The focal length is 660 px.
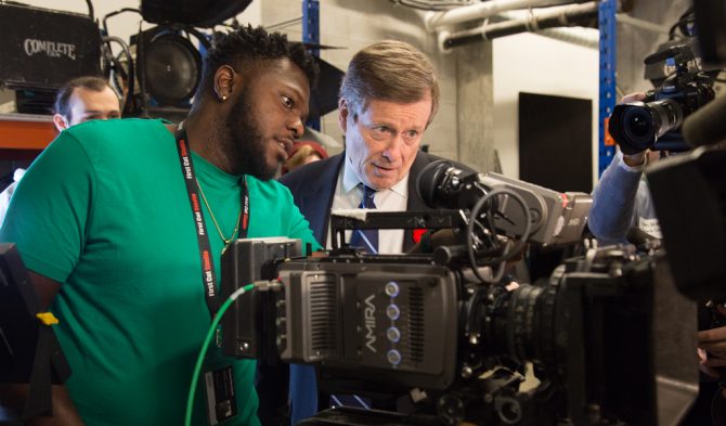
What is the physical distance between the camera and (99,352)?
1139 millimetres

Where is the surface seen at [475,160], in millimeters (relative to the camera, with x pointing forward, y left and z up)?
(5680, -960, 445)

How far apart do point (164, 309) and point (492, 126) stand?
479cm

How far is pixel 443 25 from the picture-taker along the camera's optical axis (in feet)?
17.3

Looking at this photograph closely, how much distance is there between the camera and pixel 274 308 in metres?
1.03

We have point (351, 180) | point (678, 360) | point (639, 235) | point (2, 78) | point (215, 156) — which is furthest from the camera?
point (2, 78)

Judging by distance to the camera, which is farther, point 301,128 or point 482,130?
point 482,130

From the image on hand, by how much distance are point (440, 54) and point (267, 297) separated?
15.6 feet

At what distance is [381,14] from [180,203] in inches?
161

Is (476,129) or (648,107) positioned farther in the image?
(476,129)

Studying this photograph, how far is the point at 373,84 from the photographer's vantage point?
1.56m

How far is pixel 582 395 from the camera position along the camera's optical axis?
0.82m

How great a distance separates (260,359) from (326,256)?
20cm

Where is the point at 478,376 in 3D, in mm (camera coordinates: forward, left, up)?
(959, -167, -237)

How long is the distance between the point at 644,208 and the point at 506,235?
100 cm

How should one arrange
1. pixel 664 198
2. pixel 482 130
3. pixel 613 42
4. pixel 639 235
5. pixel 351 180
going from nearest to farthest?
pixel 664 198
pixel 639 235
pixel 351 180
pixel 613 42
pixel 482 130

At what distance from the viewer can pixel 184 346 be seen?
120cm

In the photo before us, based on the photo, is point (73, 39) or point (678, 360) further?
point (73, 39)

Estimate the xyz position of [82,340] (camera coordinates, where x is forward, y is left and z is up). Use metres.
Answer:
(1.13, 0.48, -0.22)

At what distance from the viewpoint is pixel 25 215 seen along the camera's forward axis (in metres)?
1.10

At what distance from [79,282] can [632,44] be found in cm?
479

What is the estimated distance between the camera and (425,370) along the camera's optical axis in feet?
2.99

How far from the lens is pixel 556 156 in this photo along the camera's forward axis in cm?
645
